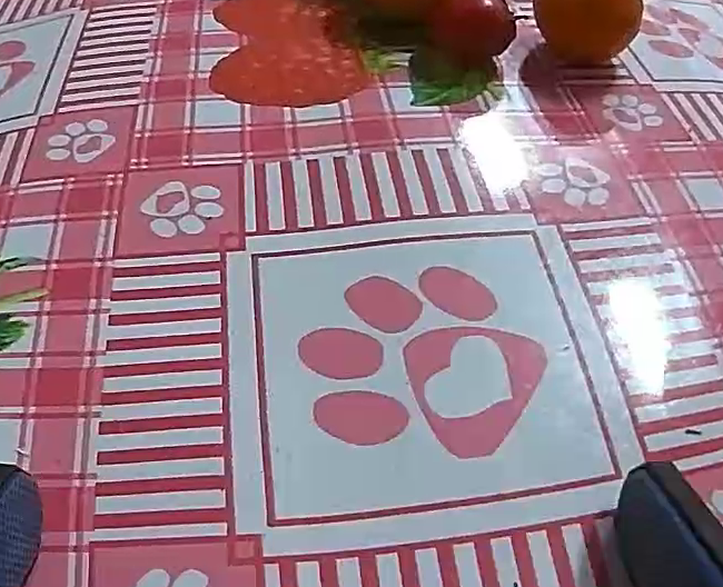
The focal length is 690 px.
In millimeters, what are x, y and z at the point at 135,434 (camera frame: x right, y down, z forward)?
(-41, 26, 119)

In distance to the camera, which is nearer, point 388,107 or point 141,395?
point 141,395

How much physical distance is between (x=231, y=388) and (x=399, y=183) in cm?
6.6

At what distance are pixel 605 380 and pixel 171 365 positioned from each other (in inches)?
3.34

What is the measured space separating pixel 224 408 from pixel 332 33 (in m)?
0.13

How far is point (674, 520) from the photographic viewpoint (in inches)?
3.43

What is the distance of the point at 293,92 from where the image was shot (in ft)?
0.60

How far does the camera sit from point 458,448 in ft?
0.39

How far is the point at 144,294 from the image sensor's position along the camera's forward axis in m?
0.14

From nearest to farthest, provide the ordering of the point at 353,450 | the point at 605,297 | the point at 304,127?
the point at 353,450, the point at 605,297, the point at 304,127

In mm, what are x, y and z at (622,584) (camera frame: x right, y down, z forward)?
(45, 49, 103)

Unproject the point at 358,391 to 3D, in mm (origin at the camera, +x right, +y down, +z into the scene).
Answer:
(0, 18, 126)

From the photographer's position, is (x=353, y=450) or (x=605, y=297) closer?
(x=353, y=450)

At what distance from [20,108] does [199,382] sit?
0.11 meters

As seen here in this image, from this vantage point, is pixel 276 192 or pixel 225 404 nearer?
pixel 225 404

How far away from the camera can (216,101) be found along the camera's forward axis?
180 millimetres

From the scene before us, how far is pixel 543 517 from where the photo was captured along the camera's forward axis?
0.11m

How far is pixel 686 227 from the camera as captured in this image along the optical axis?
156 millimetres

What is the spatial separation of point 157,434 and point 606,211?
114 millimetres

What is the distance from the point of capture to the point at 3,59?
19.9cm

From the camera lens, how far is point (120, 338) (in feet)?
0.43

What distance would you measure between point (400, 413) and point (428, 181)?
62mm

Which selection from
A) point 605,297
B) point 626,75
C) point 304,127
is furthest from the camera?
point 626,75
